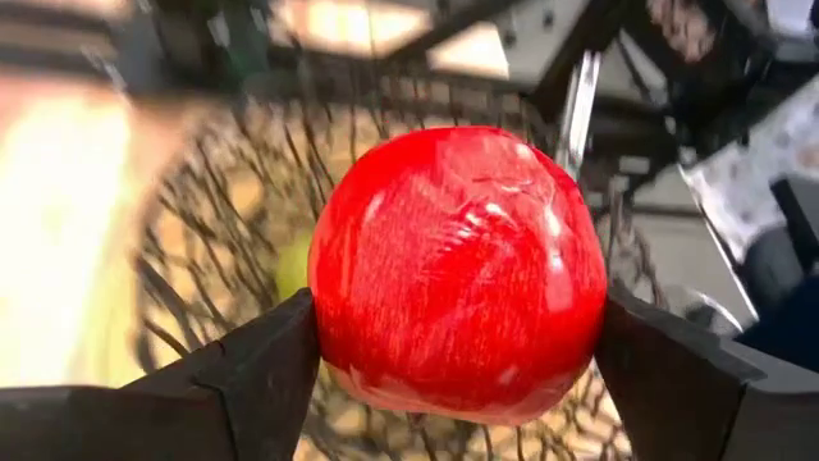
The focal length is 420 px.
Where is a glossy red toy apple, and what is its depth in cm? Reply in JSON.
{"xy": [460, 272], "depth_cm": 8.8}
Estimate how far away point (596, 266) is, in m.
0.093
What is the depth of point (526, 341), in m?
0.088
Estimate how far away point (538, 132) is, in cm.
46.1
